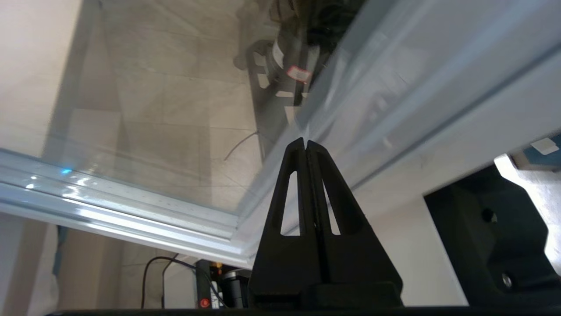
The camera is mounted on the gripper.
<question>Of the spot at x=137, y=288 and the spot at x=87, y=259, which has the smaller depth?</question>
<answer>The spot at x=87, y=259</answer>
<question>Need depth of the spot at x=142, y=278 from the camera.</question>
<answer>1103 millimetres</answer>
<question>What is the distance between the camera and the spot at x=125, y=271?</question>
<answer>1091 millimetres</answer>
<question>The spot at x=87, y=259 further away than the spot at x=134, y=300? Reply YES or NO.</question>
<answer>NO</answer>
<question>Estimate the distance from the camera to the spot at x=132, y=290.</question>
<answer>1071 millimetres</answer>
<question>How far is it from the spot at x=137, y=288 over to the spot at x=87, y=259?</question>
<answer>414 millimetres</answer>
